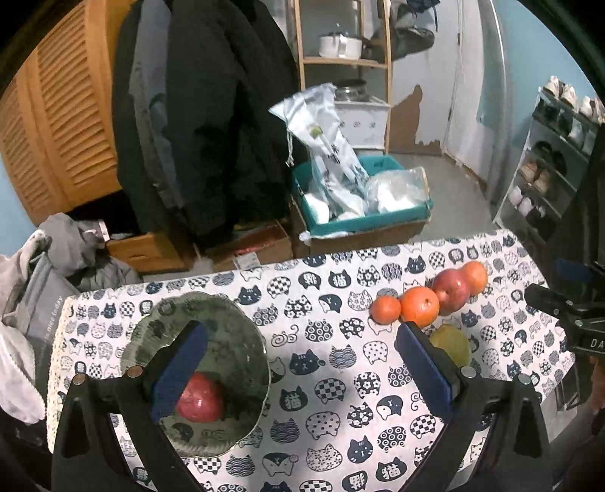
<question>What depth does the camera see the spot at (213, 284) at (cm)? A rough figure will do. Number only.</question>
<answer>38</answer>
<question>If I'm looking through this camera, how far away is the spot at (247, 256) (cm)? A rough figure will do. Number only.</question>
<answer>71</answer>
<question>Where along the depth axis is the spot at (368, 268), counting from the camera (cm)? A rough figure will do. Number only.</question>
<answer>39</answer>
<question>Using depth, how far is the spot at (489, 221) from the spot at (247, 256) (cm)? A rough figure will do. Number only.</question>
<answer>135</answer>
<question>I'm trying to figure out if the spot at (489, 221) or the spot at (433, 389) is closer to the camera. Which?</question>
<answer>spot at (433, 389)</answer>
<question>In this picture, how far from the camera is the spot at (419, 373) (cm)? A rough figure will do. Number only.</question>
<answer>8</answer>
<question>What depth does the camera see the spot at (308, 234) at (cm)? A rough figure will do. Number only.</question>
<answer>54</answer>
